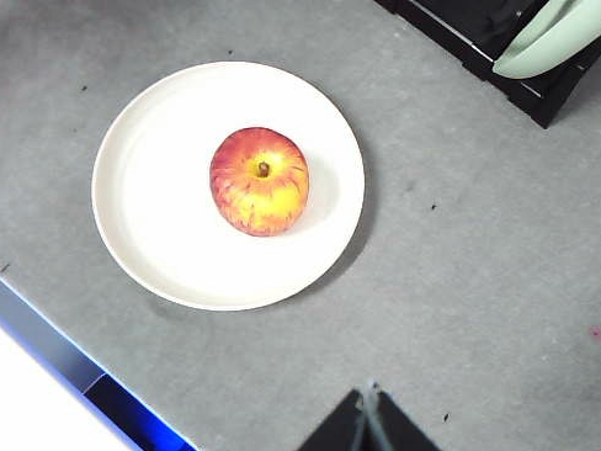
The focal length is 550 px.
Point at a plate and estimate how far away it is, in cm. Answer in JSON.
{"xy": [164, 233], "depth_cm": 42.7}
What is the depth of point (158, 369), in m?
0.406
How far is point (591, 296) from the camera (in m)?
0.433
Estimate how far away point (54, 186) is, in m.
0.435
